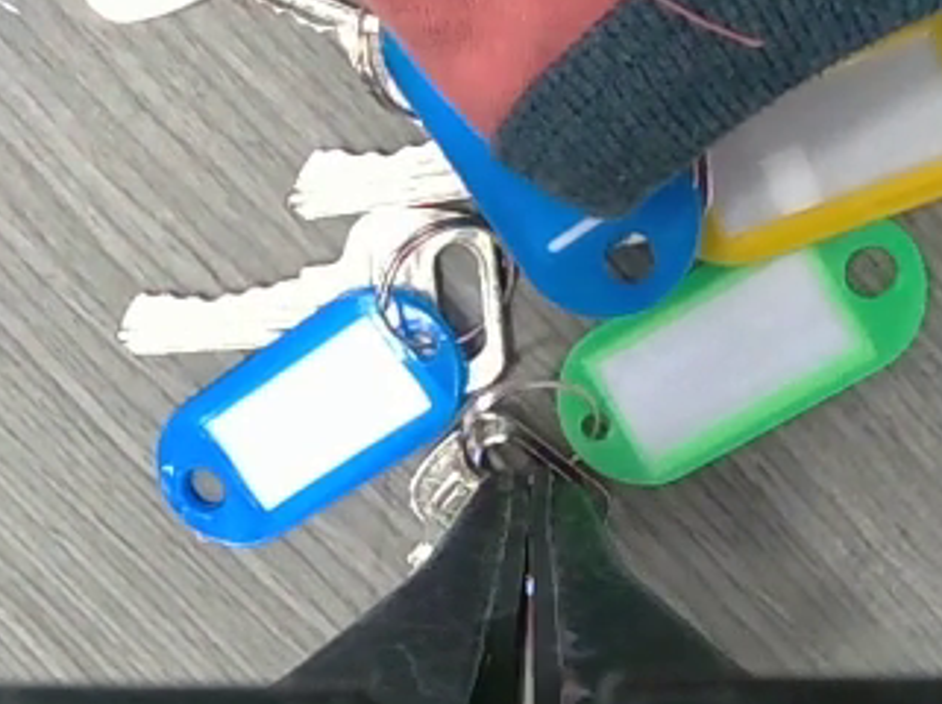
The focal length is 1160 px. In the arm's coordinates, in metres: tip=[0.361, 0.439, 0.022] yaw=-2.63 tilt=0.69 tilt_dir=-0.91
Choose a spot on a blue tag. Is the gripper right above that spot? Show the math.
Blue tag: at (356, 391)
Going straight down, the gripper lands at: (531, 491)
Error right in the picture: about -0.022 m
Error up in the picture: about 0.014 m
Picture right, in the arm's axes = (cos(yaw), sin(yaw)) = (cos(-2.63), sin(-2.63)) = (-0.872, -0.490)
Picture up, in the arm's axes = (-sin(yaw), cos(yaw)) = (0.490, -0.872)
Move = error right * picture right + error up * picture up = -0.022 * (-0.872, -0.490) + 0.014 * (0.490, -0.872) = (0.026, -0.001) m
Target = tip + move = (0.361, 0.439) + (0.026, -0.001) = (0.387, 0.438) m
Length of the move = sqrt(0.026^2 + (-0.001)^2) = 0.026 m
Lined up (within 0.02 m)? 0.026 >= 0.02, so no
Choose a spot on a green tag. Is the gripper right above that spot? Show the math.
Green tag: at (746, 347)
Going straight down, the gripper lands at: (531, 491)
Error right in the picture: about 0.027 m
Error up in the picture: about 0.020 m
Picture right, in the arm's axes = (cos(yaw), sin(yaw)) = (cos(-2.63), sin(-2.63)) = (-0.872, -0.490)
Picture up, in the arm's axes = (-sin(yaw), cos(yaw)) = (0.490, -0.872)
Move = error right * picture right + error up * picture up = 0.027 * (-0.872, -0.490) + 0.020 * (0.490, -0.872) = (-0.014, -0.031) m
Target = tip + move = (0.361, 0.439) + (-0.014, -0.031) = (0.347, 0.408) m
Length of the move = sqrt((-0.014)^2 + (-0.031)^2) = 0.034 m
Lined up (within 0.02 m)? 0.034 >= 0.02, so no
